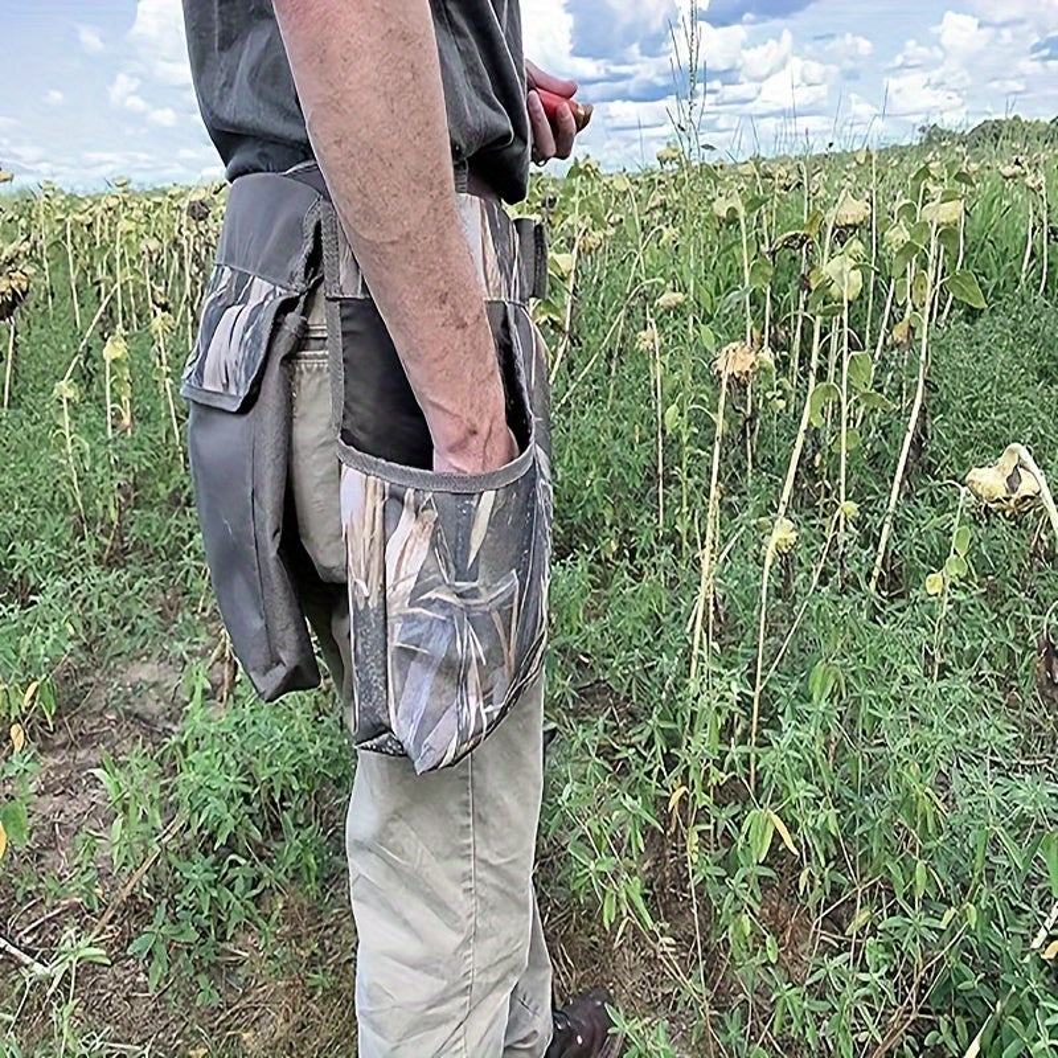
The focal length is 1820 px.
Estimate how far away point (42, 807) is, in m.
3.97
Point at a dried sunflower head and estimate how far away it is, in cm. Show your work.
Location: (1005, 484)
Opposite edges: (967, 476), (1038, 489)
Size in the image = sqrt((1038 - 967)^2 + (489 - 476)^2) = 72 px
Actual size ≈ 11.0 cm
Depth = focal length * actual size / size in the image = 1820 * 11.0 / 72 = 278.1 cm
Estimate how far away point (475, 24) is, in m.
2.59
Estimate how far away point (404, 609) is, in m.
2.59
